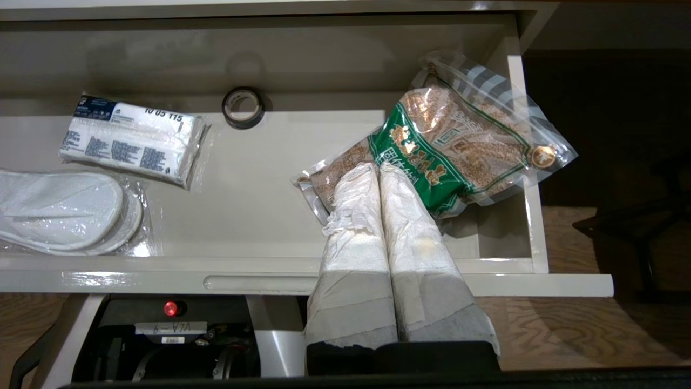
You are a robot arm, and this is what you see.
What distance separates the surface at (12, 105) from the camera, in m? Return JSON. Answer: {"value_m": 0.557}
Depth comparison between the grain bag at (458, 146) and the surface at (609, 189): which is farther? Return JSON. Answer: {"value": "surface at (609, 189)"}
Please identify which of the surface at (131, 229) and the surface at (564, 114) is nearest the camera. Return JSON. Answer: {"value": "surface at (131, 229)"}
Judging from the image, how far is the surface at (525, 245) from the grain bag at (458, 146), in m? Return JSON. Answer: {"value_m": 0.123}
Quick one: depth of the surface at (525, 245), in m? Return JSON. Answer: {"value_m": 0.357}
Along the viewing direction, how far away is the surface at (215, 161), in m? Return JSON. Answer: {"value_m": 0.521}
Distance from the surface at (215, 161) to the surface at (197, 59), in m? Return JSON. Answer: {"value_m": 0.145}
